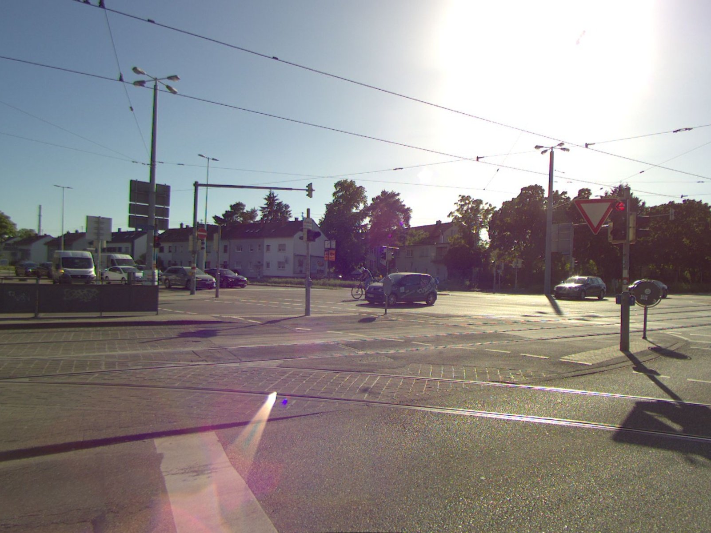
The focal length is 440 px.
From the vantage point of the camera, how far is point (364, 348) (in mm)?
8623

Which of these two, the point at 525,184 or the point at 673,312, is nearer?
the point at 673,312

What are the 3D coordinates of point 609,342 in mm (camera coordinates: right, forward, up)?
(5850, 9919, -1676)

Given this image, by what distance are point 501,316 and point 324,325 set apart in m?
7.24

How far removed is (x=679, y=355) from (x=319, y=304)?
41.3ft

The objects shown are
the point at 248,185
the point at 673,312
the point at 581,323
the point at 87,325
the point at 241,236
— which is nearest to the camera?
the point at 87,325

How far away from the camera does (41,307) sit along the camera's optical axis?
37.8ft

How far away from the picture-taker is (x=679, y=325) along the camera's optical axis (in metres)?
14.1

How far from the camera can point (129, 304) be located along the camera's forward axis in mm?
12504

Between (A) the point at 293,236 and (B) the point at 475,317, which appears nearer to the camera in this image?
(B) the point at 475,317

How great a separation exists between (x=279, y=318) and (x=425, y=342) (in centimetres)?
530

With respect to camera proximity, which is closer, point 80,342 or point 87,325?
point 80,342

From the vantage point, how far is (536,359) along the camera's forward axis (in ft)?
25.2

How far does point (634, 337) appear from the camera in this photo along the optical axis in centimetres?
1079

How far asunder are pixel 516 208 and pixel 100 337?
55402 millimetres

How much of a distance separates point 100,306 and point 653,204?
89.6 metres

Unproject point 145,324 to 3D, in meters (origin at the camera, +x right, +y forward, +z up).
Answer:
(-5.24, 11.04, -1.39)

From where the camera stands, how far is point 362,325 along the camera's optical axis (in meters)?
12.1

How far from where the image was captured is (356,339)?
969cm

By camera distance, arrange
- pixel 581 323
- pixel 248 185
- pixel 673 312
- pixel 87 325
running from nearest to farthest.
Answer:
pixel 87 325
pixel 581 323
pixel 673 312
pixel 248 185

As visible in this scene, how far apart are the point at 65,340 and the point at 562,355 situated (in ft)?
31.4

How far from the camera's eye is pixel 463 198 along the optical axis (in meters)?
65.9

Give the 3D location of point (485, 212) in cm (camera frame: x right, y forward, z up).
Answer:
(1926, 6406, 762)
